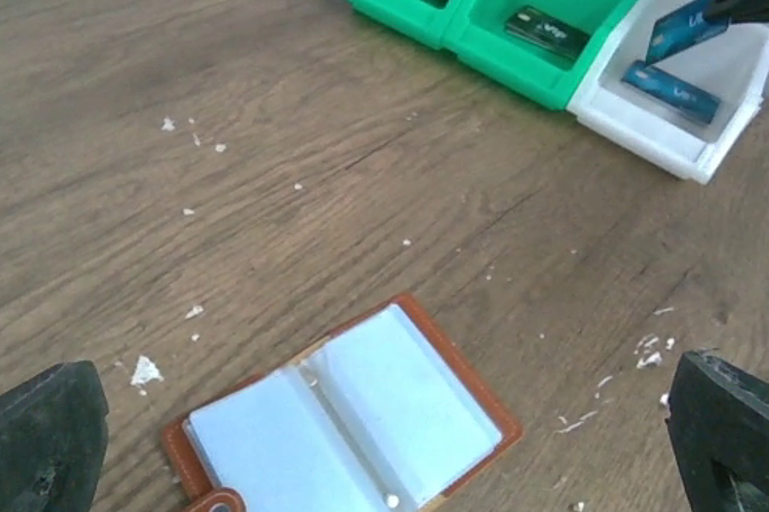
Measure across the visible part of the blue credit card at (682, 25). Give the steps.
True size ≈ 3.4 cm
Edges: (675, 10), (691, 46)
Apparent size = √((691 − 675)² + (46 − 10)²) = 39 px
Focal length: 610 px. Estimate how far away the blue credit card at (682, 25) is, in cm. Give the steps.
Distance from the camera = focal length × true size ÷ apparent size = 610 × 3.4 ÷ 39 = 53.2 cm
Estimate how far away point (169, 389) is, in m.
0.32
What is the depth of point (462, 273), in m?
0.40
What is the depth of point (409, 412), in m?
0.32
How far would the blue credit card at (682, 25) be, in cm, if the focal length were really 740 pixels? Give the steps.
Distance from the camera = focal length × true size ÷ apparent size = 740 × 3.4 ÷ 39 = 64.5 cm
